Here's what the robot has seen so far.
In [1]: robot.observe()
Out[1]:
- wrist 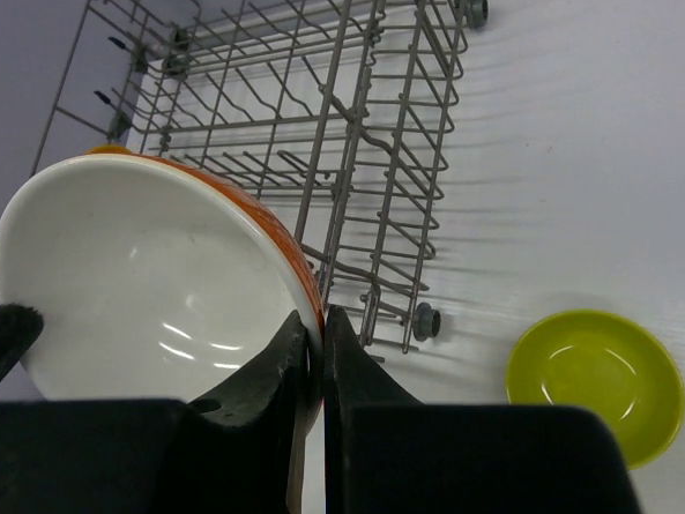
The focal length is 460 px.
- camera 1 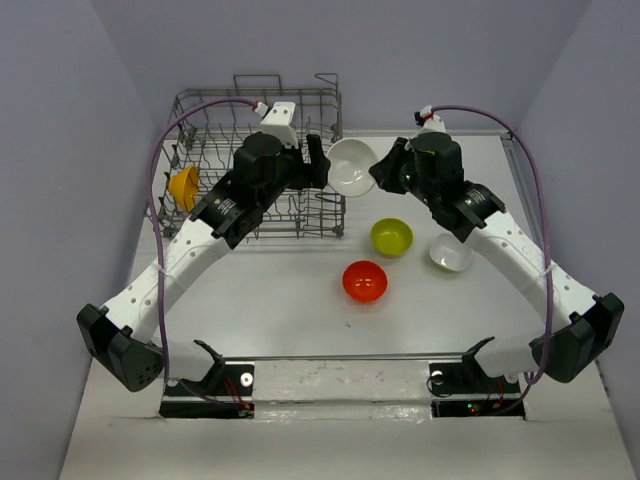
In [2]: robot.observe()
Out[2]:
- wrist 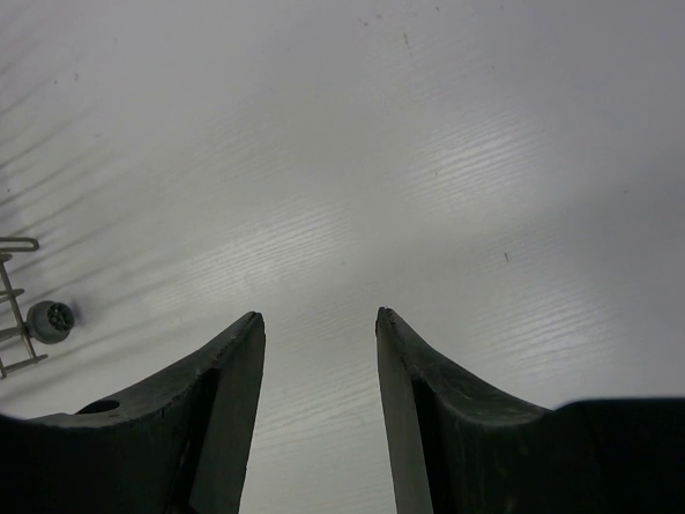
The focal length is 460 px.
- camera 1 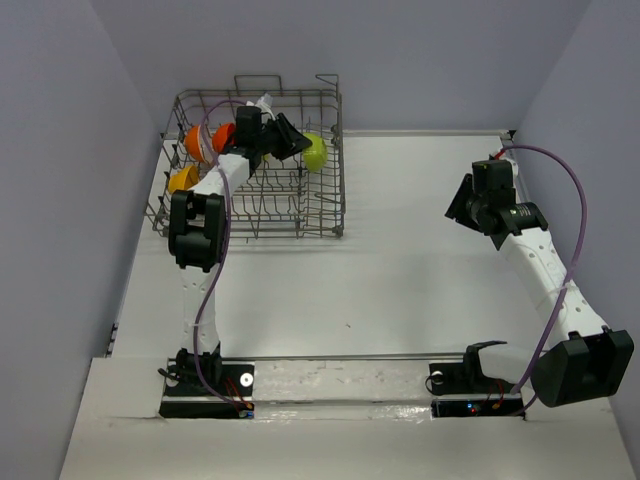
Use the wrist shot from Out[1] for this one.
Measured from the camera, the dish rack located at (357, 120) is 0.284 meters away.
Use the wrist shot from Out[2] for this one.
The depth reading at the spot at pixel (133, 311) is 0.377 meters.
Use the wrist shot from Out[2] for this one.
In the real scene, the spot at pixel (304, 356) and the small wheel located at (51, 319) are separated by 0.203 meters, point to point.
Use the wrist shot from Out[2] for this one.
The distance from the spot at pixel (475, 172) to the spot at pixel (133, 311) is 0.292 meters.
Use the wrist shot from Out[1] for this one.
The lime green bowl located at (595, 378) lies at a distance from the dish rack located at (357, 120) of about 0.274 meters.
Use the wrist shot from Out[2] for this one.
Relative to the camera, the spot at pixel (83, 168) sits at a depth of 0.374 meters.
